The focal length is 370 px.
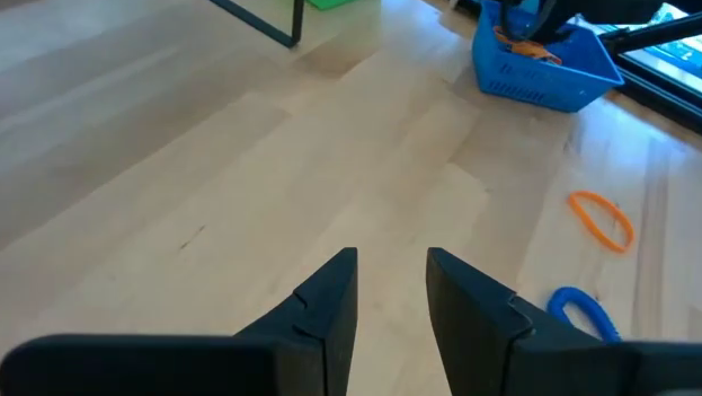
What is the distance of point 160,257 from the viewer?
0.233 m

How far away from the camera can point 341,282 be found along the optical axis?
3.13 inches

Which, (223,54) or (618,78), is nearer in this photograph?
(223,54)

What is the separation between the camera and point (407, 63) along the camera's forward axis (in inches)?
16.60

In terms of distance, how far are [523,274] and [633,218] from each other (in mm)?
164

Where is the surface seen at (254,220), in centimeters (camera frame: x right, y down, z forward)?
(-7.0, 1.6, 26.3)

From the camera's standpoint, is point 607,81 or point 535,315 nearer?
point 535,315

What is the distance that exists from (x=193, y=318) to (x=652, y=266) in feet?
1.257

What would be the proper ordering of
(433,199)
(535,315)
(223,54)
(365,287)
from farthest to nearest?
(223,54) → (433,199) → (365,287) → (535,315)

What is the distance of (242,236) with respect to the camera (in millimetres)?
254

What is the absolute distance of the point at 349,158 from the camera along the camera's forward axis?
317 mm

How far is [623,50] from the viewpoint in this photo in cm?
46.4

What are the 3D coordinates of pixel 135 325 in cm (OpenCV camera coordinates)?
(-12.3, 7.3, 20.8)

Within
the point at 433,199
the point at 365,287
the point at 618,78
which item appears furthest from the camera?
the point at 618,78

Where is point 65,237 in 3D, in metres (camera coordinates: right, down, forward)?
(-0.178, 0.025, 0.228)

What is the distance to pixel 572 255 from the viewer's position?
31.0 centimetres

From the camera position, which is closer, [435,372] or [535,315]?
[535,315]

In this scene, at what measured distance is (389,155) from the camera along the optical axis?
13.00 inches

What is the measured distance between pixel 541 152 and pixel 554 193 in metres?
0.055

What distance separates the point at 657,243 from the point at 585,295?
0.133 meters

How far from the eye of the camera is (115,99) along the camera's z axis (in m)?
0.299

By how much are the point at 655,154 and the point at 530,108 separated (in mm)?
165

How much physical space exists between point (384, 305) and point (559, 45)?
1.397ft
